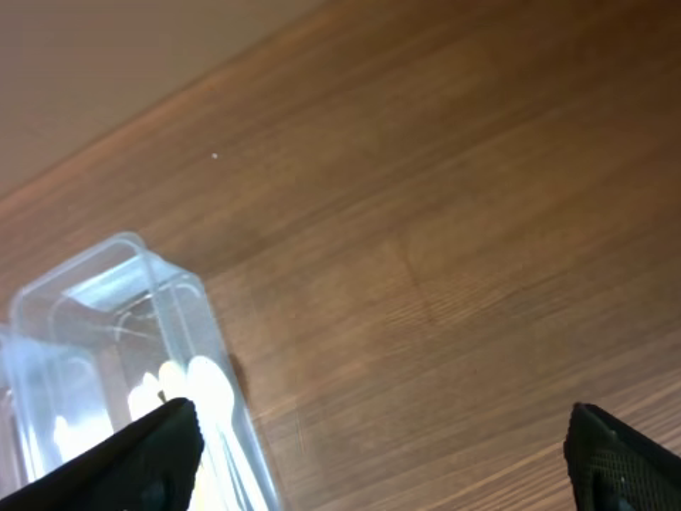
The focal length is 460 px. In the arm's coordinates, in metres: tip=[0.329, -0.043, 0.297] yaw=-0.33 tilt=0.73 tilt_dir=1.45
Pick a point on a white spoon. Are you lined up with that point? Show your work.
White spoon: pixel (207, 381)
Going straight down, the gripper lands at: (448, 396)
Offset right in the picture: about -0.223 m
Offset up in the picture: about 0.010 m
Picture right, in the arm's axes = (cos(yaw), sin(yaw)) = (cos(-0.33), sin(-0.33)) = (0.946, -0.324)
Picture up, in the arm's axes = (-sin(yaw), cos(yaw)) = (0.324, 0.946)
Move = offset right * picture right + offset up * picture up = -0.223 * (0.946, -0.324) + 0.010 * (0.324, 0.946) = (-0.208, 0.082) m
Goal = tip + move = (0.329, -0.043) + (-0.208, 0.082) = (0.121, 0.039) m
Length of the move = sqrt((-0.208)^2 + 0.082^2) = 0.224 m
Lined up (within 0.02 m)? 0.224 >= 0.02, so no
